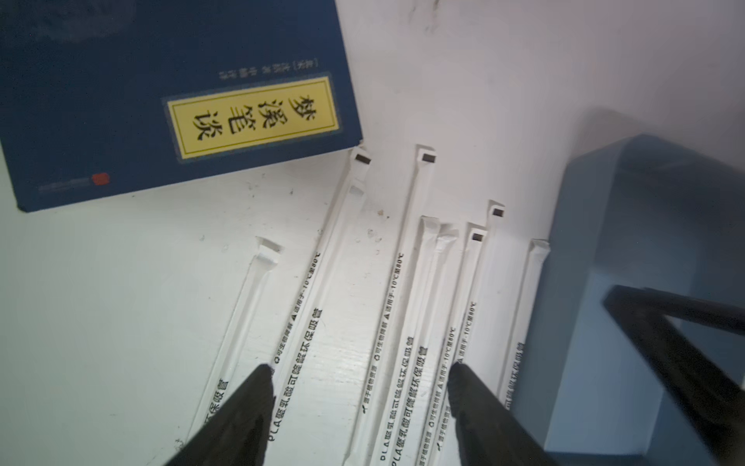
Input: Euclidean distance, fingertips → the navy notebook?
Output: 176 millimetres
